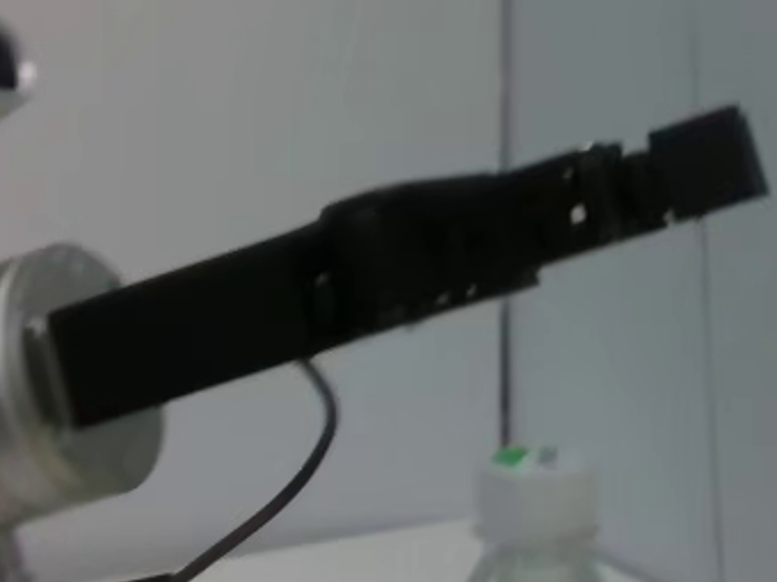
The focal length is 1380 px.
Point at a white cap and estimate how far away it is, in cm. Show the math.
Position in the image: (533, 494)
Endpoints: (478, 497), (597, 497)
Size in the image = 597 − 478 = 119 px
Real size ≈ 3.1 cm
Distance from the camera = focal length × real size ÷ size in the image = 1380 × 3.1 ÷ 119 = 35.9 cm
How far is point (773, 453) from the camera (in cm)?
70.6
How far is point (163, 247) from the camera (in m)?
0.857
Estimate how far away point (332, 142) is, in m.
0.898
